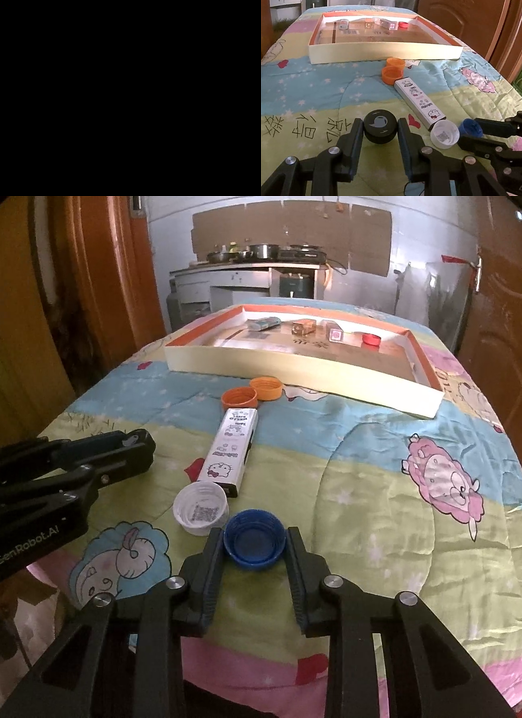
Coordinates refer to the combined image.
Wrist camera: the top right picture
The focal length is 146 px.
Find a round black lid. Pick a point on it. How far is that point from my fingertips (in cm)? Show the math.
Where the fingertips would meet: at (380, 122), depth ~ 13.1 cm
Round black lid: at (381, 128), depth ~ 11.5 cm
Ahead = object depth - fingertip depth = 11.5 - 13.1 = -1.6 cm
Right of the fingertips ~ 0.0 cm
Down from the fingertips ~ 0.1 cm
Total distance = sqrt(ahead**2 + right**2 + down**2) = sqrt((-1.6)**2 + 0.0**2 + 0.1**2) = 1.6 cm
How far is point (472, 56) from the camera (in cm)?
32.9
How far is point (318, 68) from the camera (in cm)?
20.4
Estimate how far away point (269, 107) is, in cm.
13.5
